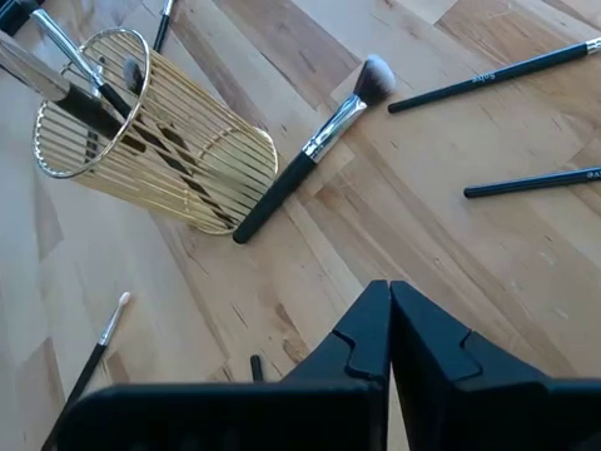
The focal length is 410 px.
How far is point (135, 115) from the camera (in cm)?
17.4
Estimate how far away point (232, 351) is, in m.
0.24
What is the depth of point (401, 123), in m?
0.23
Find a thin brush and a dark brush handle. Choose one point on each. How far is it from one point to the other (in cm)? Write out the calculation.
Thin brush: at (107, 333), depth ≈ 28.0 cm
Dark brush handle: at (302, 164), depth ≈ 24.4 cm
Difference across the image ≈ 18.0 cm
Depth difference = 28.0 - 24.4 = 3.6 cm
Distance = √(difference across the image² + depth difference²) = √(18.0² + 3.6²) = 18.4 cm
